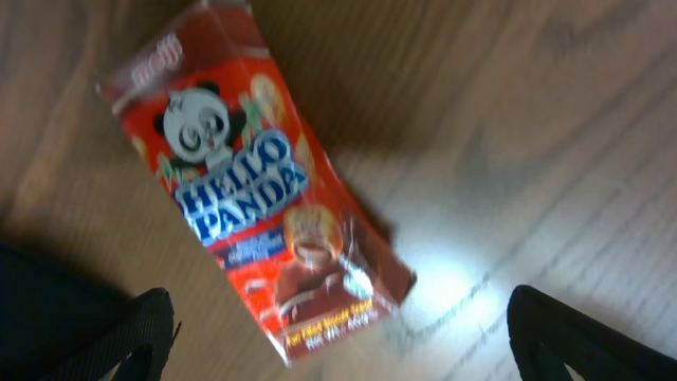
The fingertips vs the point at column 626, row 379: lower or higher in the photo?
higher
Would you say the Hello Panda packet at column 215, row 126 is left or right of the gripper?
left
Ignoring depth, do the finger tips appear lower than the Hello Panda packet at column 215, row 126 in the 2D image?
yes
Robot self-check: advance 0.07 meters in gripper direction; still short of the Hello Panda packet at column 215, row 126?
no
